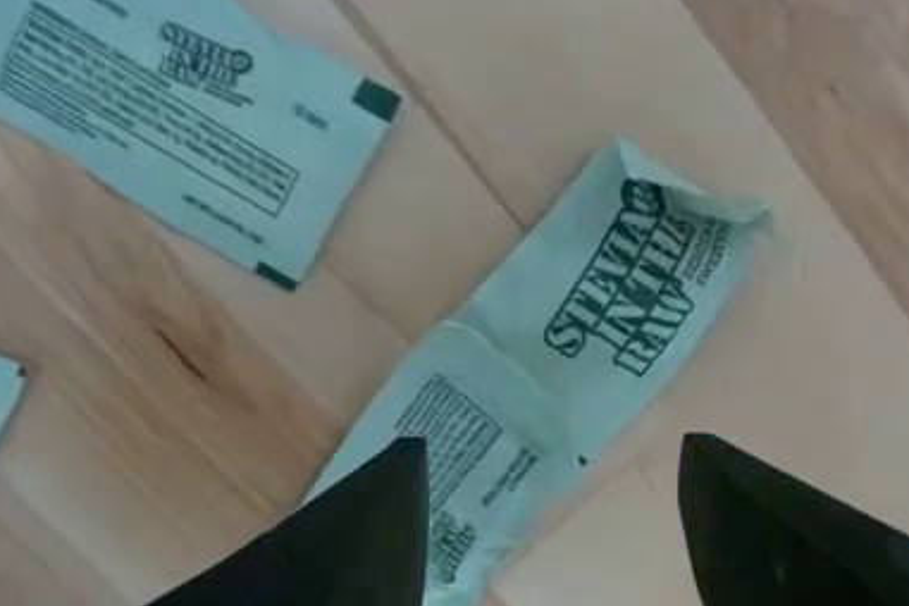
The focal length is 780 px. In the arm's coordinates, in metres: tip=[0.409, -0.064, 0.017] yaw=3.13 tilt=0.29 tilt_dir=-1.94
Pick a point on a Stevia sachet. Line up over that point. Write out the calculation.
Stevia sachet: pixel (523, 411)
Where the gripper would land: (542, 445)
Gap right in the picture ≈ -0.003 m
Gap up in the picture ≈ 0.005 m
Picture right, in the arm's axes = (cos(yaw), sin(yaw)) = (cos(3.13), sin(3.13)) = (-1.000, 0.012)
Picture up, in the arm's axes = (-sin(yaw), cos(yaw)) = (-0.012, -1.000)
Move = gap right × picture right + gap up × picture up = -0.003 × (-1.000, 0.012) + 0.005 × (-0.012, -1.000) = (0.003, -0.005) m
New position = tip + move = (0.409, -0.064) + (0.003, -0.005) = (0.412, -0.069) m
Length of the move = √(0.003² + (-0.005)²) = 0.006 m
Lined up to begin with (within 0.02 m)? 0.006 < 0.02, so yes
